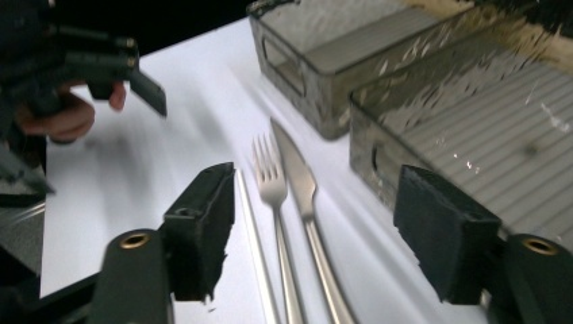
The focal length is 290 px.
So is the knife at (x=302, y=188) further from the camera than 300 millimeters, would you say?
a) No
b) Yes
Answer:
a)
Say which is nearer to the lens: the fork at (x=273, y=196) or the spot at pixel (x=196, y=246).
a) the spot at pixel (x=196, y=246)
b) the fork at (x=273, y=196)
Answer:
a)
Seen from the camera, which is farther off, the spot at pixel (x=116, y=155) or the white chopstick at (x=250, y=223)?
a) the white chopstick at (x=250, y=223)
b) the spot at pixel (x=116, y=155)
Answer:
b)
What distance is there between the white chopstick at (x=250, y=223) and the knife at (x=302, y=188)?
a) 19 millimeters
b) 51 millimeters
c) 31 millimeters
d) 85 millimeters
Answer:
b)
Depth to the spot at pixel (x=38, y=174), please.
a) 182 millimeters
b) 295 millimeters
c) 477 millimeters
Answer:
a)
Which lies at the greater depth: the spot at pixel (x=343, y=238) or the spot at pixel (x=431, y=228)?
a) the spot at pixel (x=343, y=238)
b) the spot at pixel (x=431, y=228)
Answer:
a)
Does the spot at pixel (x=325, y=73) or the spot at pixel (x=422, y=285) sit farther from the camera?
a) the spot at pixel (x=325, y=73)
b) the spot at pixel (x=422, y=285)
Answer:
a)
